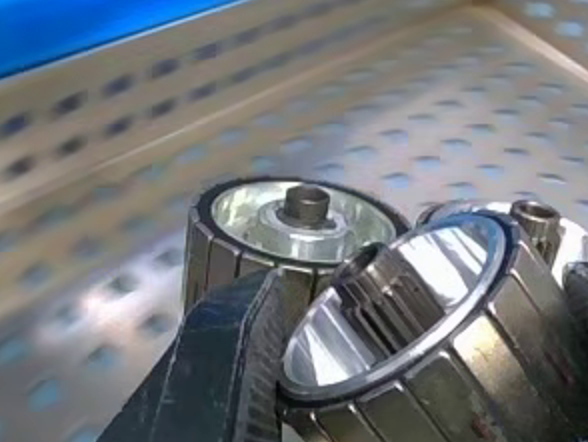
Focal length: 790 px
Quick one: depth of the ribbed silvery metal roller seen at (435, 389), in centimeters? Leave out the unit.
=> 7.8
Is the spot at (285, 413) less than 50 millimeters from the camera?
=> No
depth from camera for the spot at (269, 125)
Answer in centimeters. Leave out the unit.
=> 23.8
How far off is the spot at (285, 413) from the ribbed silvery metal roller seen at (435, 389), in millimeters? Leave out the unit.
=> 18
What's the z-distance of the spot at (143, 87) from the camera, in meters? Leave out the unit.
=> 0.210
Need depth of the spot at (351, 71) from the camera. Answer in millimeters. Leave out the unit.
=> 265
